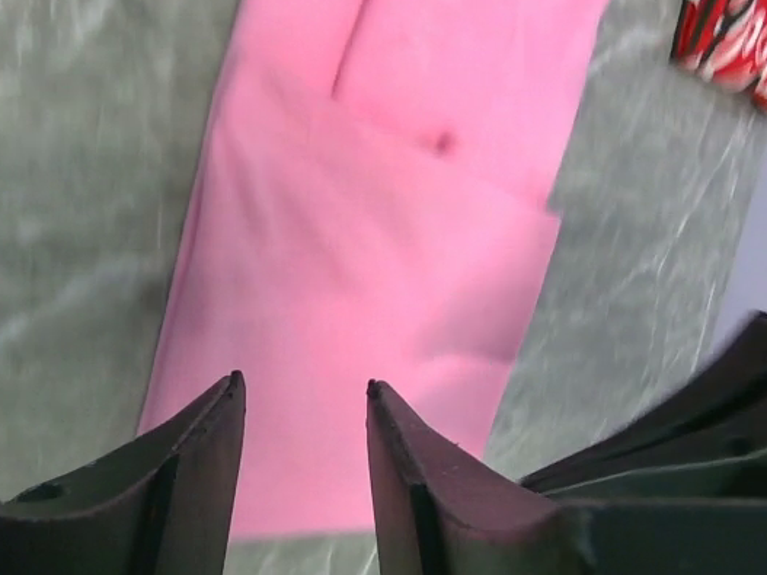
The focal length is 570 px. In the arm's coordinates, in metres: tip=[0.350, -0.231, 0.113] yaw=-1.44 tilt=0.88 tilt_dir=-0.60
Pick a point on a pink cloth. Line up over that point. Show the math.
Pink cloth: pixel (368, 238)
Spot straight below the gripper: (153, 312)
Error right in the image ~ 0.105 m
Error up in the image ~ 0.023 m
Image right, in the arm's axes = (cos(yaw), sin(yaw)) = (cos(-1.44), sin(-1.44)) = (0.130, -0.991)
Image up, in the arm's axes = (-sin(yaw), cos(yaw)) = (0.991, 0.130)
Move = error right * image right + error up * image up = 0.105 * (0.130, -0.991) + 0.023 * (0.991, 0.130) = (0.036, -0.101) m
New position = tip + move = (0.350, -0.231) + (0.036, -0.101) = (0.386, -0.332) m
Distance to move = sqrt(0.036**2 + (-0.101)**2) = 0.107 m
Already lined up (within 0.02 m)? 0.107 >= 0.02, so no
